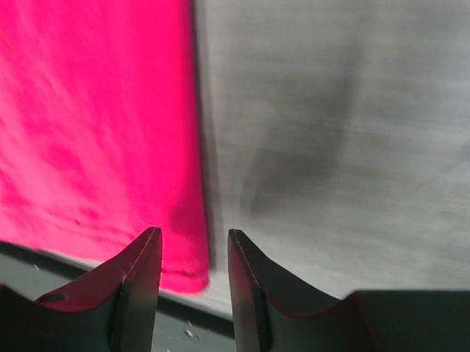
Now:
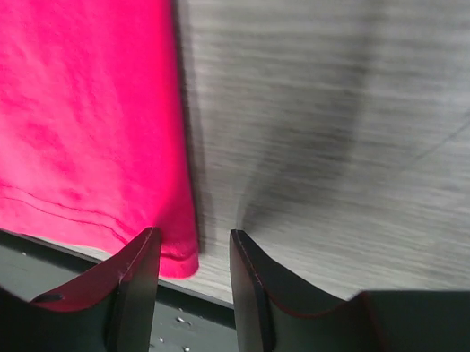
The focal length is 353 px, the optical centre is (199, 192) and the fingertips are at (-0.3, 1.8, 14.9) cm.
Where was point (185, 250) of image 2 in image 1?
[196, 266]
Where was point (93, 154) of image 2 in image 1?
[112, 177]
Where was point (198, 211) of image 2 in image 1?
[210, 230]
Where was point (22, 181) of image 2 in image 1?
[42, 199]
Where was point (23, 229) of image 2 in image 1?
[39, 245]
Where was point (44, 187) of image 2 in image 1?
[63, 205]
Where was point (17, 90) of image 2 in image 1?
[43, 116]
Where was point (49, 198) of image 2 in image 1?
[67, 216]
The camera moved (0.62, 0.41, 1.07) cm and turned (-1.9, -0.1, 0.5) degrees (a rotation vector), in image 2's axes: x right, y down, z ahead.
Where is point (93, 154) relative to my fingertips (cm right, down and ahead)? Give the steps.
Match in image 1: (112, 177)
Lens distortion: small
Corrected for the turn = (112, 177) rotated by (1.9, 0.1, -0.5) degrees = (112, 166)
Disparity in x = 112 − 93 = 19 px
Pixels from centre = 112 − 199 = -87 px
Depth = (focal length × move right − pixels from centre × move ahead) ÷ disparity = (353 × 0.62 − (-87) × 1.07) ÷ 19 = (218.86 − (-93.09)) ÷ 19 = 311.95 ÷ 19 = 16.4 cm
Right of the camera = (x − centre x) × depth ÷ focal length = (93 − 199) × 16.4 ÷ 353 = -4.9 cm
Down from the camera = (y − centre y) × depth ÷ focal length = (154 − 192) × 16.4 ÷ 353 = -1.8 cm
Offset = (right, down, depth) − fingertips = (-4.9, -1.8, 16.4) − (-0.3, 1.8, 14.9) = (-4.6, -3.6, 1.5) cm
Is that point where the fingertips would close? no
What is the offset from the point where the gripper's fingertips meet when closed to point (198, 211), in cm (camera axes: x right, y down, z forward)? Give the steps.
Match in image 1: (210, 230)
Lens distortion: small
Corrected for the turn = (210, 230) rotated by (1.9, 0.1, -0.5) degrees = (211, 218)
Disparity in x = 211 − 198 = 13 px
Pixels from centre = 211 − 199 = 12 px
Depth = (focal length × move right − pixels from centre × move ahead) ÷ disparity = (353 × 0.62 − 12 × 1.07) ÷ 13 = (218.86 − 12.84) ÷ 13 = 206.02 ÷ 13 = 15.8 cm
Right of the camera = (x − centre x) × depth ÷ focal length = (198 − 199) × 15.8 ÷ 353 = 0.0 cm
Down from the camera = (y − centre y) × depth ÷ focal length = (211 − 192) × 15.8 ÷ 353 = 0.9 cm
Offset = (right, down, depth) − fingertips = (0.0, 0.9, 15.8) − (-0.3, 1.8, 14.9) = (0.3, -0.9, 0.9) cm
Is that point where the fingertips would close? maybe
